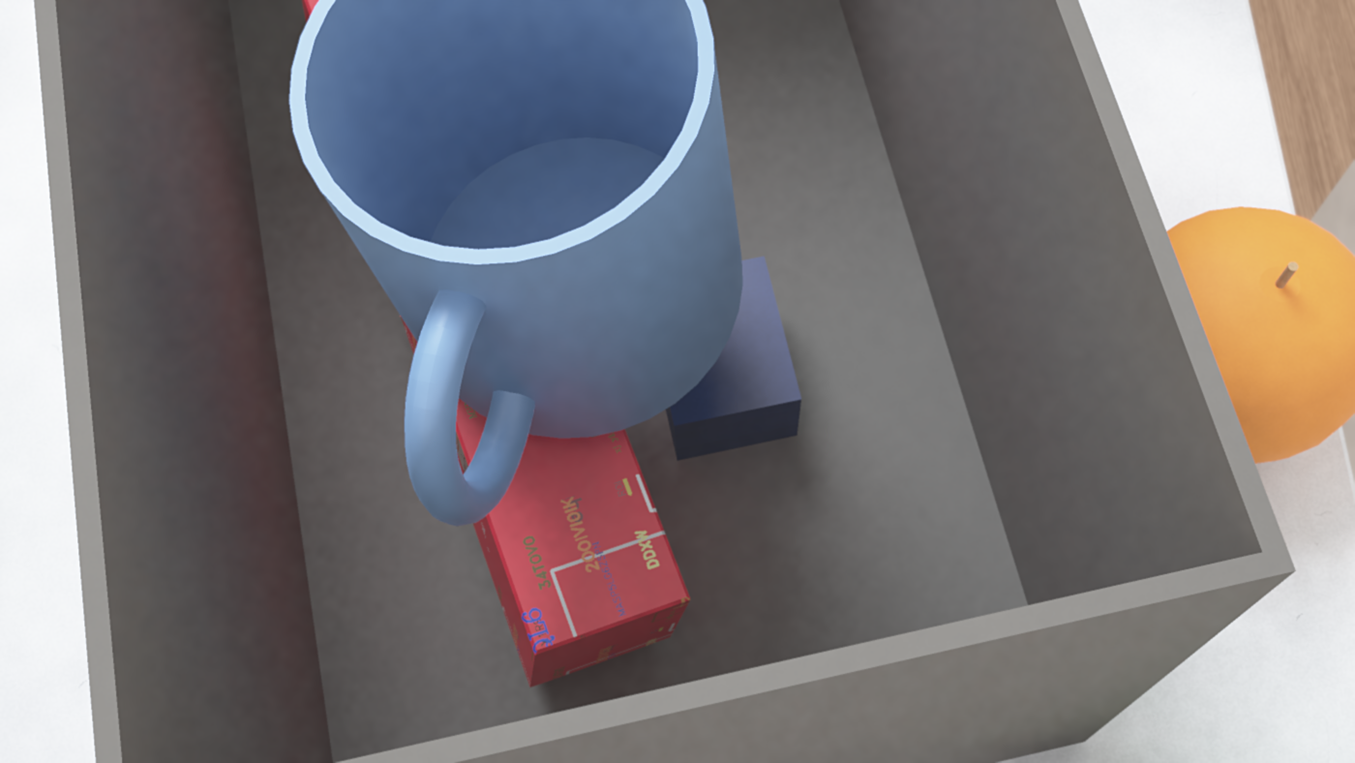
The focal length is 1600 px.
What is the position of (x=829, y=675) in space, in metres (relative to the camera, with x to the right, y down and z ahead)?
(0.025, 0.048, 0.263)

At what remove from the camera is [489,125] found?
39.2cm

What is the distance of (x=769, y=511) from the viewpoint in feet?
1.469

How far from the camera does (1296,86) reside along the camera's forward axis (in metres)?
1.518

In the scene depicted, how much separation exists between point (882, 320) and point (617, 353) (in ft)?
0.479

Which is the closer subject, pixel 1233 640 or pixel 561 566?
pixel 561 566

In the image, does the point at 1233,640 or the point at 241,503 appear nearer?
the point at 241,503

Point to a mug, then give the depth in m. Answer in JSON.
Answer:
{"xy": [517, 170], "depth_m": 0.407}

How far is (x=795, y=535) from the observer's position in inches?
17.52

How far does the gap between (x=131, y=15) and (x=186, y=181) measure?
4.3 centimetres

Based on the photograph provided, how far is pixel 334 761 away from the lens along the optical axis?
425 millimetres

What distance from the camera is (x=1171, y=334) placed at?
288mm

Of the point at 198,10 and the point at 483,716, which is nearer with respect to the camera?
the point at 483,716

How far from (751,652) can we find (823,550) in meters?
0.035

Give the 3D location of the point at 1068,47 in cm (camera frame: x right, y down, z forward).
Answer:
(7.6, -6.4, 30.9)

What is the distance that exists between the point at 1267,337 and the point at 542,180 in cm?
18.6

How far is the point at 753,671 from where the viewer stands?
0.263 metres

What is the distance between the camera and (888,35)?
1.490 feet
